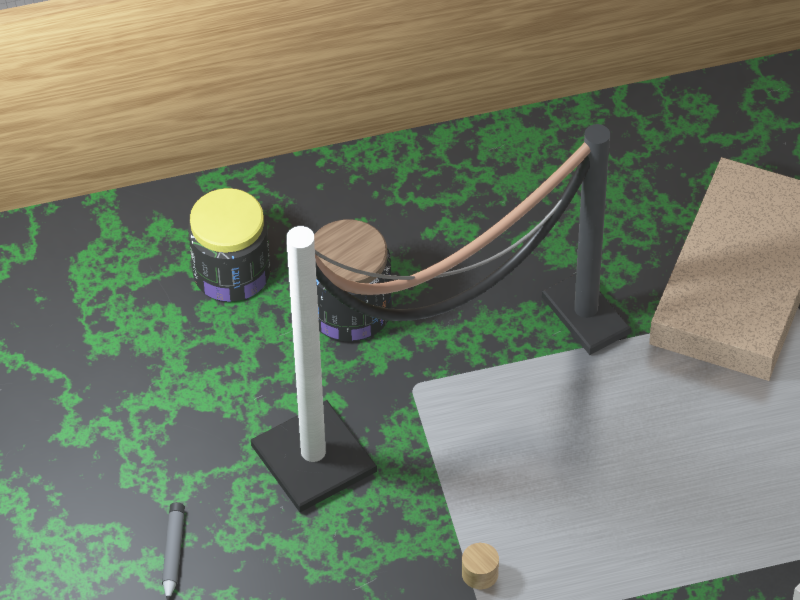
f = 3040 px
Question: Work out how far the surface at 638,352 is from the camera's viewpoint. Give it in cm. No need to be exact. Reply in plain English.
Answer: Its depth is about 323 centimeters.

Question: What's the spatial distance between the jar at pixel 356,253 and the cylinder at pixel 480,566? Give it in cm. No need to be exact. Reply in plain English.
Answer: roughly 37 centimeters

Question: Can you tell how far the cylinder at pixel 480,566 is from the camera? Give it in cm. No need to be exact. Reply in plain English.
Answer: The camera is 304 centimeters from the cylinder at pixel 480,566.

